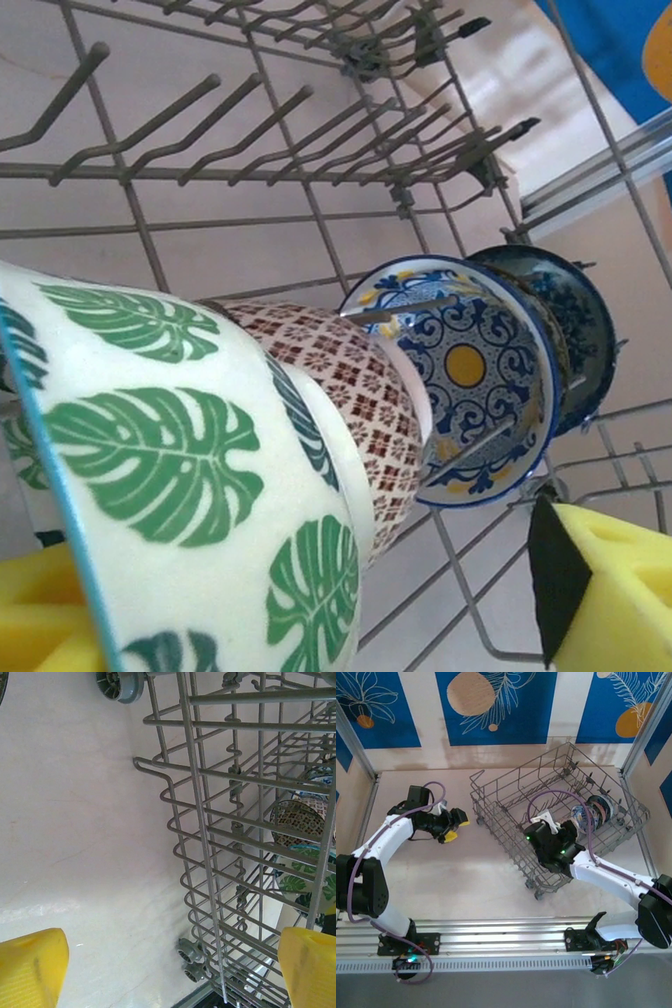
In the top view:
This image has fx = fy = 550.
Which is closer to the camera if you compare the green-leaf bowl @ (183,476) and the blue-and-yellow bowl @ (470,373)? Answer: green-leaf bowl
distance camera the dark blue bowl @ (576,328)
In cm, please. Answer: 29.3
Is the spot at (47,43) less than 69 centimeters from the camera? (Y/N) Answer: Y
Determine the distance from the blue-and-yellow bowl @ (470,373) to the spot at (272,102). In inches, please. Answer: 8.1
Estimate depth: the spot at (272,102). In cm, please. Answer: 34.5
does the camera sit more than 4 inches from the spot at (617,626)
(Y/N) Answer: N
